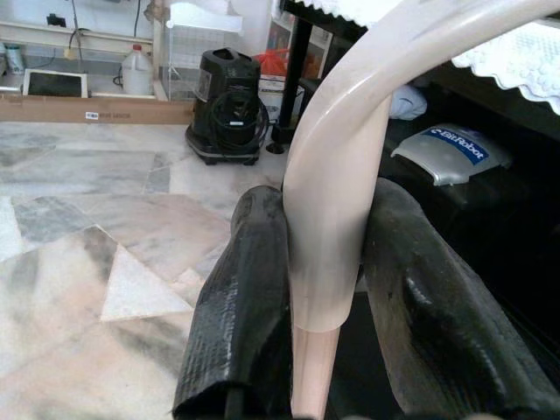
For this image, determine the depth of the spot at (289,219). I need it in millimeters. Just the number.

86

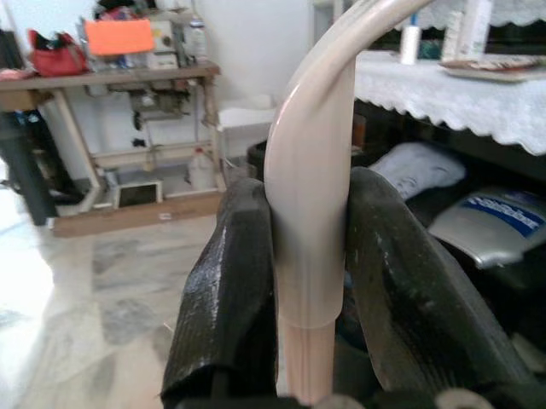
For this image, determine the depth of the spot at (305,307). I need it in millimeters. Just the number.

100

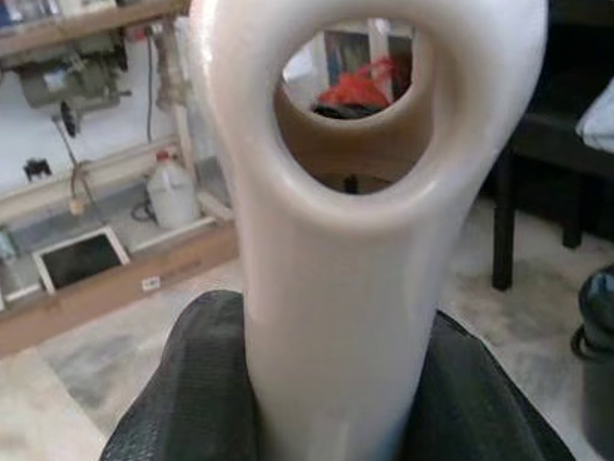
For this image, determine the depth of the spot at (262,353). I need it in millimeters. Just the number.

65

